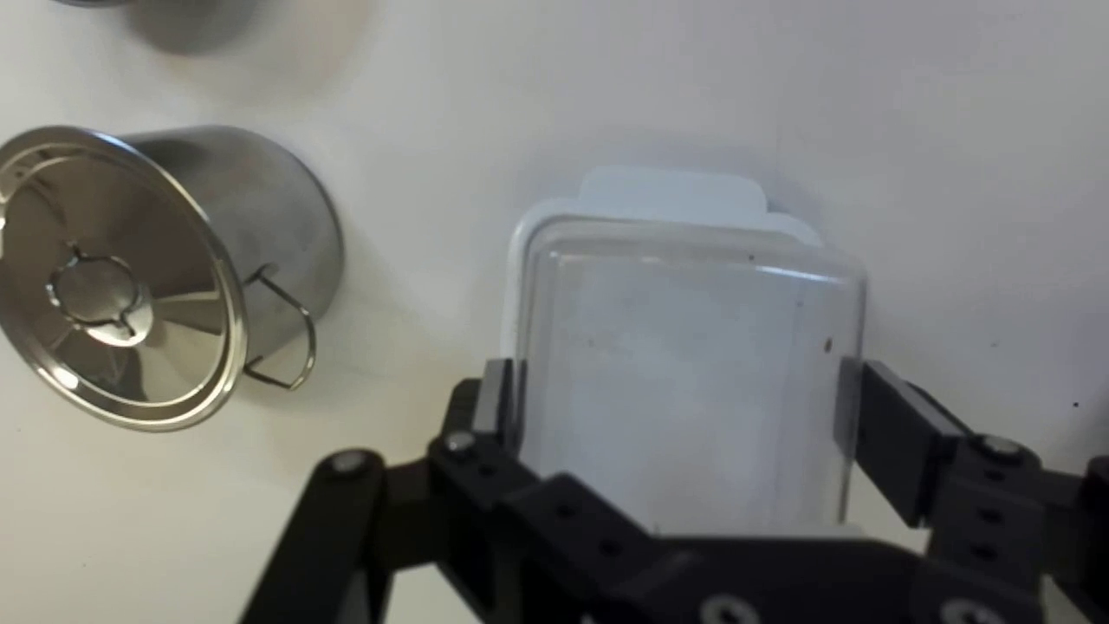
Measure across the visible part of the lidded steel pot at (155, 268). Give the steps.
True size: about 10.1 cm
Edge pixels: (171, 131), (171, 431)
Apparent size = 431 - 131 = 300 px
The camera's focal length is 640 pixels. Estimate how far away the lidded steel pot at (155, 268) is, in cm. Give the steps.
Distance = focal length * true size / apparent size = 640 * 10.1 / 300 = 21.5 cm
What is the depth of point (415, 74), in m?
0.23
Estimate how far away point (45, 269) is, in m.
0.20
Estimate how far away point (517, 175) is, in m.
0.24
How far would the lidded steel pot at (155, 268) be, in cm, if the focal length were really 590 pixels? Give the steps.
Distance = focal length * true size / apparent size = 590 * 10.1 / 300 = 19.9 cm
